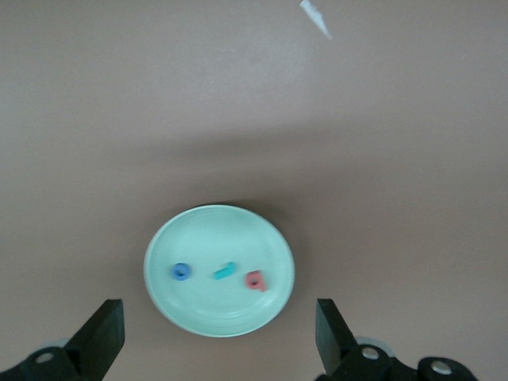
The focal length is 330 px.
Input: Which way, and how far, should the hand shift sideways to be centered on the plate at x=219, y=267?
Output: 2.1 centimetres left.
Input: Determine if the end effector, advanced 15 centimetres along its pointing direction, would still be short of the plate.
Output: Yes.
